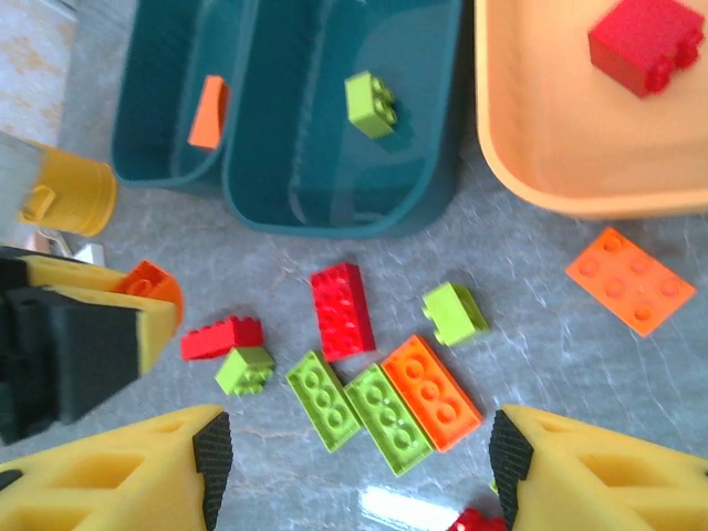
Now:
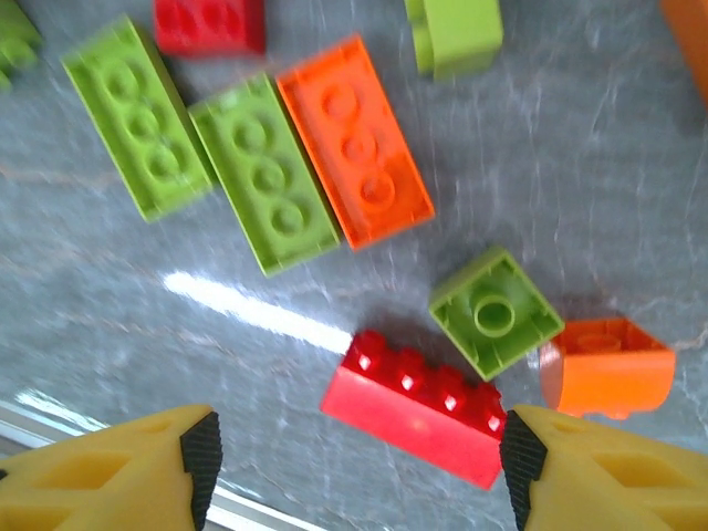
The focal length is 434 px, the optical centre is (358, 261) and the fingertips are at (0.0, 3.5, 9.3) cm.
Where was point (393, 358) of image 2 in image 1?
[482, 525]
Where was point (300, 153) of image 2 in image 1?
[400, 401]
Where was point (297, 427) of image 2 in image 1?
out of view
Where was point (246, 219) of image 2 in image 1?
[380, 443]
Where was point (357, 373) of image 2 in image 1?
out of view
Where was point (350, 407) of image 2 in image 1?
out of view
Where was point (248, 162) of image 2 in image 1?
[376, 409]
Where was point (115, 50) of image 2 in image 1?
[307, 363]
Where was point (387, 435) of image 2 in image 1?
out of view
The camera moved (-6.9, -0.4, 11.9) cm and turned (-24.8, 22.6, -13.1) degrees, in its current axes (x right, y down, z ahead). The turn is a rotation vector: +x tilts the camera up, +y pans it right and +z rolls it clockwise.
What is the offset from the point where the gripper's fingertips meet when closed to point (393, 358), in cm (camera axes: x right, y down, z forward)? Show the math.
In image 1: (482, 525)
Lens distortion: small
Without the rotation = (482, 525) rotated by (24.8, -22.6, 13.1) degrees = (268, 308)
Shift in x = 268 - 393 = -125 px
Pixels from centre = 268 - 358 = -90 px
Depth = (focal length * move right - pixels from centre * move ahead) / shift = (434 * (-6.9) - (-90) * 11.9) / (-125) = (-2994.6 - (-1071)) / (-125) = -1923.6 / (-125) = 15.4 cm
Right of the camera = (x - centre x) * depth / focal length = (393 - 358) * 15.4 / 434 = 1.2 cm
Down from the camera = (y - centre y) * depth / focal length = (358 - 261) * 15.4 / 434 = 3.4 cm
From the fingertips = (right, down, depth) - fingertips = (1.2, 3.4, 15.4) - (0.0, 3.5, 9.3) = (1.2, -0.1, 6.1) cm
If I closed now, would that point be between the fingertips? no
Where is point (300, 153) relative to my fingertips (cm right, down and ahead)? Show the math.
In image 1: (400, 401)
Lens distortion: small
Without the rotation = (400, 401) rotated by (24.8, -22.6, 13.1) degrees = (214, 195)
Shift in x = 214 - 300 = -86 px
Pixels from centre = 214 - 358 = -144 px
Depth = (focal length * move right - pixels from centre * move ahead) / shift = (434 * (-6.9) - (-144) * 11.9) / (-86) = (-2994.6 - (-1713.6)) / (-86) = -1281 / (-86) = 14.9 cm
Right of the camera = (x - centre x) * depth / focal length = (300 - 358) * 14.9 / 434 = -2.0 cm
Down from the camera = (y - centre y) * depth / focal length = (153 - 261) * 14.9 / 434 = -3.7 cm
From the fingertips = (right, down, depth) - fingertips = (-2.0, -3.7, 14.9) - (0.0, 3.5, 9.3) = (-2.0, -7.2, 5.6) cm
If I closed now, would that point be between the fingertips? no
